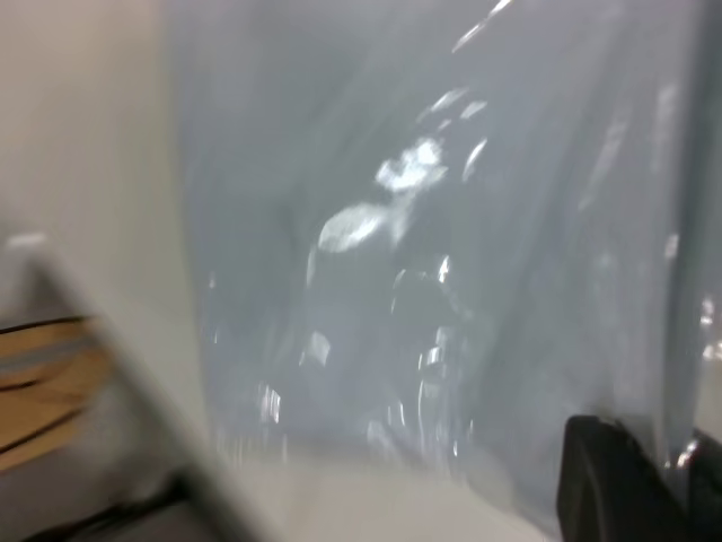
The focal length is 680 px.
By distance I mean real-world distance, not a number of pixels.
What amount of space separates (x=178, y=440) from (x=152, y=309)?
59 mm

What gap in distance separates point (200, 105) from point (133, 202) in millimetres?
59

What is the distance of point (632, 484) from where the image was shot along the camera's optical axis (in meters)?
0.098

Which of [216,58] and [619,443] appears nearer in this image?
[619,443]

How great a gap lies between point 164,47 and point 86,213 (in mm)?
87

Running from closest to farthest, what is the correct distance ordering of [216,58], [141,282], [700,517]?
[700,517]
[216,58]
[141,282]

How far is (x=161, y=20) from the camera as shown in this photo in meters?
0.260

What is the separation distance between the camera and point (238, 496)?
28.8 cm

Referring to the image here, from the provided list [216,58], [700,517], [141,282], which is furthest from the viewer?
[141,282]

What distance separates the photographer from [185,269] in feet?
0.908

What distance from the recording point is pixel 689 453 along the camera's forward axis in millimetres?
112

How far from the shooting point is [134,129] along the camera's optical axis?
0.913ft

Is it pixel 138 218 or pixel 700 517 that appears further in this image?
pixel 138 218

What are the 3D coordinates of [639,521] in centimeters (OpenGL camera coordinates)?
(3.6, -3.1, -8.9)

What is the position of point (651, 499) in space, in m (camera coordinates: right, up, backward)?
(0.041, -0.031, -0.095)

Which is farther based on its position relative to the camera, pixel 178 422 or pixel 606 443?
pixel 178 422

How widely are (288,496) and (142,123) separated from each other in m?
0.159

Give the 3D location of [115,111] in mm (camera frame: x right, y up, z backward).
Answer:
(-98, 68, -283)

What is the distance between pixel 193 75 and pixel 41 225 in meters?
0.123

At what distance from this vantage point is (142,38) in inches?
10.49

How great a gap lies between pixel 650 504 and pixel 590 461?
0.012 m

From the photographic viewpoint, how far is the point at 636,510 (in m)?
0.091

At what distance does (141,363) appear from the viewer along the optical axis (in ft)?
0.999
